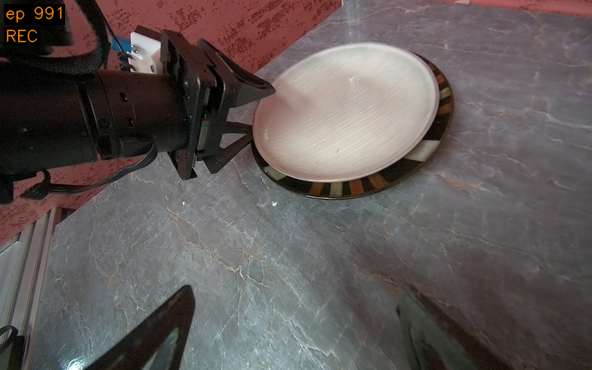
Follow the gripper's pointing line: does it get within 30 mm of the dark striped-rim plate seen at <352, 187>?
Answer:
nope
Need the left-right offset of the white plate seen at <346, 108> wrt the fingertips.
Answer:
For the fingers to line up with the white plate seen at <346, 108>, the hand should shift 68 mm right.
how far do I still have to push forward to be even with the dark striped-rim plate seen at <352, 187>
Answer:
In the pointing direction, the distance still to close between the jaws and the dark striped-rim plate seen at <352, 187> is 105 mm.
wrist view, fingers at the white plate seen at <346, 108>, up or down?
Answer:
For the jaws to point directly at the white plate seen at <346, 108>, the camera frame direction is up.
